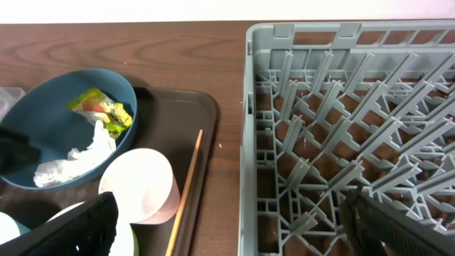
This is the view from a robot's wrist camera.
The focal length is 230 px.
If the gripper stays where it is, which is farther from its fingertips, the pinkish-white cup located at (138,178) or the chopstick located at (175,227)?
chopstick

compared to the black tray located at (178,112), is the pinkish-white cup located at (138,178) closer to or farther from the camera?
closer

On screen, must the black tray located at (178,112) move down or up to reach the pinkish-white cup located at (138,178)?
down

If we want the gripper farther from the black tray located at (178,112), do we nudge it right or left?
right

